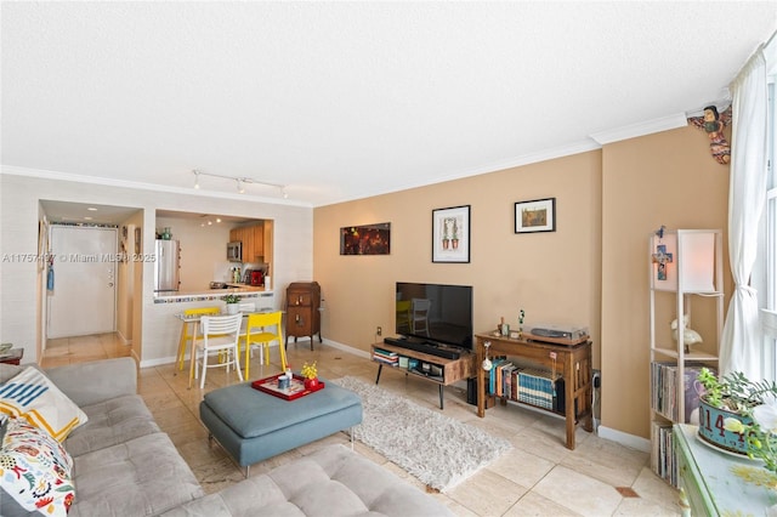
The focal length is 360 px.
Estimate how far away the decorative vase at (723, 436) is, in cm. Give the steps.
Endpoints: (698, 402), (751, 421)
Actual span: about 23.2 cm
Span in pixels = sqrt((751 - 698)^2 + (421 - 402)^2) = 56 px
Depth = focal length * actual span / span in pixels = 360 * 23.2 / 56 = 149.1 cm
